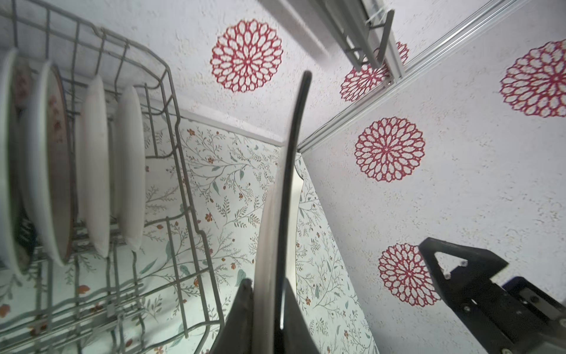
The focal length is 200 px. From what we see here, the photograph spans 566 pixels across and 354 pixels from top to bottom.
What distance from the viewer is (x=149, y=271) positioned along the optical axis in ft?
0.951

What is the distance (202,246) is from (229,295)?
0.096 metres

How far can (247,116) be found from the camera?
24.52 inches

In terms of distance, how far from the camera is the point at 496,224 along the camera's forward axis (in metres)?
0.504

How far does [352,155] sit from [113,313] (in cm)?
76.6

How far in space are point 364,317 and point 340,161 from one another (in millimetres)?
501

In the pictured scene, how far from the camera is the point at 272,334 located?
63 mm

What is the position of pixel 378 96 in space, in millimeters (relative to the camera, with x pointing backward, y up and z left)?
(-684, 257, -391)

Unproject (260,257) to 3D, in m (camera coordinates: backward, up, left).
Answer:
(-0.081, -0.031, 0.002)

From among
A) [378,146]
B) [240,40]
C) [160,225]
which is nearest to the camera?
[160,225]

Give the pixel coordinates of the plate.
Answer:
[288,199]

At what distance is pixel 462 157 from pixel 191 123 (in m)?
0.738

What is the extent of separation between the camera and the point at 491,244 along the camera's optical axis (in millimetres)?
508

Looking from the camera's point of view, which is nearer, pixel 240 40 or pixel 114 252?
pixel 114 252

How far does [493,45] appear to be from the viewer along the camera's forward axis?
0.527m

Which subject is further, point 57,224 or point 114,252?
point 114,252

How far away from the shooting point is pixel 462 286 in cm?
20.2

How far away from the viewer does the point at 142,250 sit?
29.5 cm
